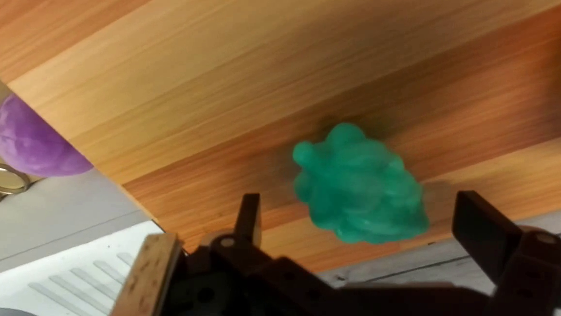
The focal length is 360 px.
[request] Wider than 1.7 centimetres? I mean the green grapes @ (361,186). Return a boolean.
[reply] true
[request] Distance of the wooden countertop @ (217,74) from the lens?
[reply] 13.6 centimetres
